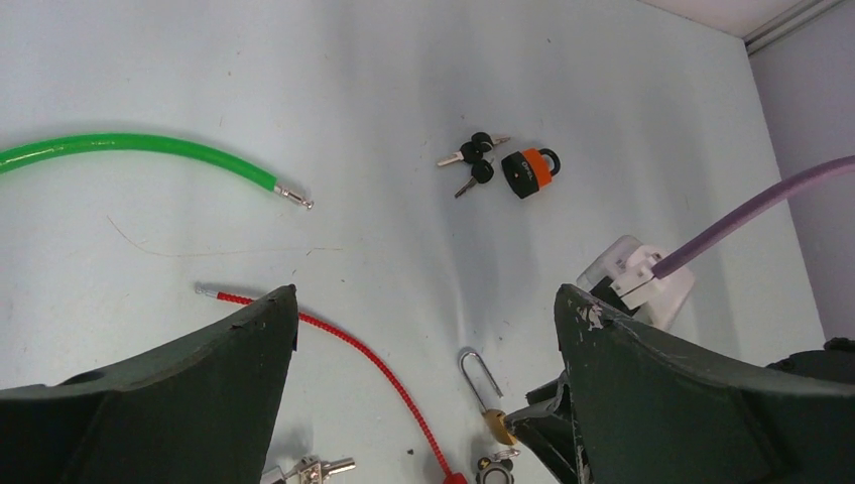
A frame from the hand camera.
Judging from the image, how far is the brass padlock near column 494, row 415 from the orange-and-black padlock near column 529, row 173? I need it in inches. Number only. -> 9.1
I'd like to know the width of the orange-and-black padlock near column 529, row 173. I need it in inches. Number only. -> 1.6
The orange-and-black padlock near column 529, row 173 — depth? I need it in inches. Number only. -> 17.2
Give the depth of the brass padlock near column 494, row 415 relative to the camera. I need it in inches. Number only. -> 14.3
